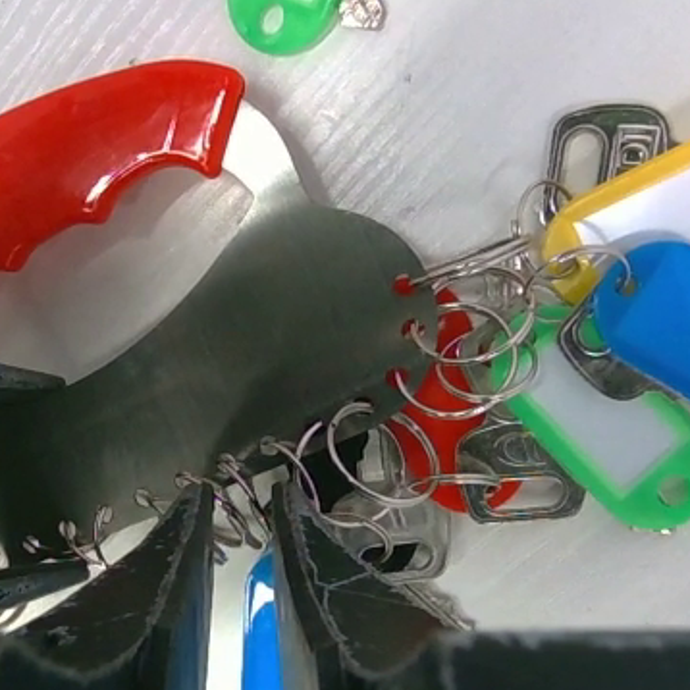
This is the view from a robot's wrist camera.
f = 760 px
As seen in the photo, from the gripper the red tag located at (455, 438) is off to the right.
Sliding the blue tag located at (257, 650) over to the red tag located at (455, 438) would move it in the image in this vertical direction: up.
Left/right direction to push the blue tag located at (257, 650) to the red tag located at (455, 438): right.
